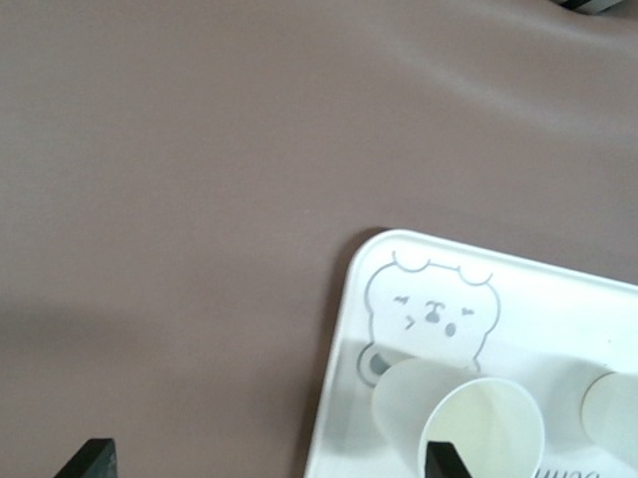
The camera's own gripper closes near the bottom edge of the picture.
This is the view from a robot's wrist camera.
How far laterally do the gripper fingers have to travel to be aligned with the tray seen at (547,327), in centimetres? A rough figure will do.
19 centimetres right.
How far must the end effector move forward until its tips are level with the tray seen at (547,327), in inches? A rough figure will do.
8 inches.
